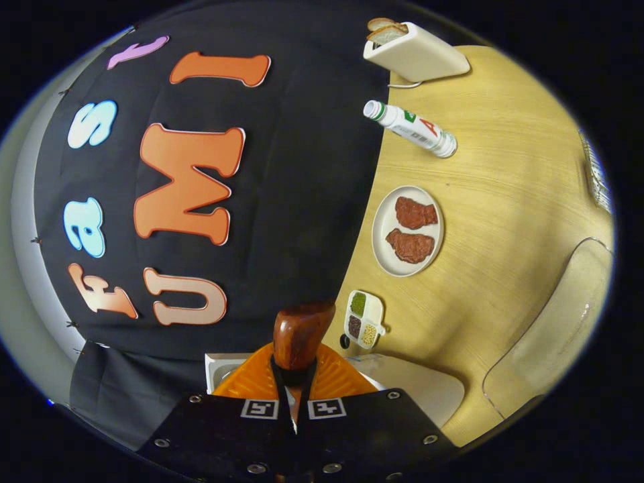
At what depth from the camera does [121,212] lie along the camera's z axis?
42.6 cm

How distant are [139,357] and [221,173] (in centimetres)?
104.7

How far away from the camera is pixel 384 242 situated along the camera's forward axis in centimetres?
51.1

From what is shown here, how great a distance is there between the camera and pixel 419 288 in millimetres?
411

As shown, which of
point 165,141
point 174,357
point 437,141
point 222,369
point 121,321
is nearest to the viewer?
point 222,369

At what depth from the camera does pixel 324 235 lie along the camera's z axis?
0.69m

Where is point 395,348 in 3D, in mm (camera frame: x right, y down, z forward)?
(187, 286, 437)

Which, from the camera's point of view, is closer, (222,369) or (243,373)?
(243,373)

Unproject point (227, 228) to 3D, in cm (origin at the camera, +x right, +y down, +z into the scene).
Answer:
(-26.7, -4.4, 57.1)

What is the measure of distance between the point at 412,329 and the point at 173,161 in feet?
2.47

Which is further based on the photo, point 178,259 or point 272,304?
point 272,304

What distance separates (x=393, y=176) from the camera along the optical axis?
517mm

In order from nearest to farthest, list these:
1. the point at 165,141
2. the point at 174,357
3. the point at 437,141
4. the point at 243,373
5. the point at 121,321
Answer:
the point at 243,373
the point at 437,141
the point at 165,141
the point at 121,321
the point at 174,357

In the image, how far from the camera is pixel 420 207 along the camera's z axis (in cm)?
40.6

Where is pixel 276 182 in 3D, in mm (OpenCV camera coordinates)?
(-122, -189, 570)

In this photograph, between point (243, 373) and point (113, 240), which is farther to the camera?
point (113, 240)

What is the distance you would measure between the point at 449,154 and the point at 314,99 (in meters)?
0.42

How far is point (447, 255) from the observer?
353 millimetres

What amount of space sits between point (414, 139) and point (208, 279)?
0.70 metres

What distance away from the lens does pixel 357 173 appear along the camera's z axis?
2.104ft

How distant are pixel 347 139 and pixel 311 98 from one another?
0.18 metres

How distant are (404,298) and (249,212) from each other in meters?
0.48

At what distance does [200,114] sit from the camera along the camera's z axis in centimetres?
41.3
